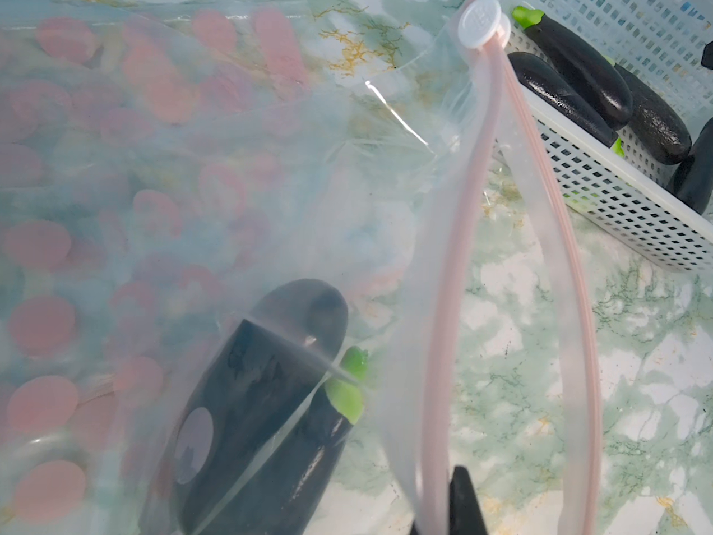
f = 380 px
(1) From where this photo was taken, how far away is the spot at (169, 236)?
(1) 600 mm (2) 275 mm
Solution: 2
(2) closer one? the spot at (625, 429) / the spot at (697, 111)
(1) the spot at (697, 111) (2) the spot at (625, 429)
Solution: 2
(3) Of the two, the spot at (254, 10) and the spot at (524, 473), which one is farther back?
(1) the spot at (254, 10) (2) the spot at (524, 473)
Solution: 1
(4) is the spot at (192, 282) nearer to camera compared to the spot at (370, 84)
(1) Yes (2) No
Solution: 1
